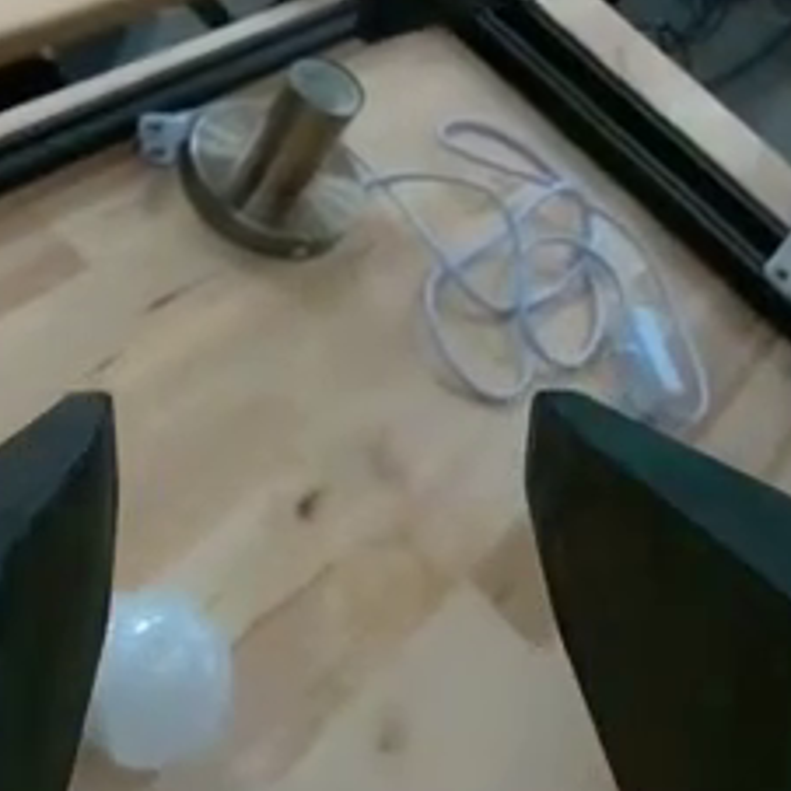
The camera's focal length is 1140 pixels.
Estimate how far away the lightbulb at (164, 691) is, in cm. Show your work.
True span: about 6.3 cm
Endpoints: (147, 771), (187, 593)
Apparent span = sqrt((187 - 147)^2 + (771 - 593)^2) = 182 px
Depth = focal length * true span / apparent span = 1140 * 6.3 / 182 = 39.5 cm
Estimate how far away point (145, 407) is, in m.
0.506
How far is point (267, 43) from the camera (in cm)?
69.4
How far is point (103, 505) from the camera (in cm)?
9.5
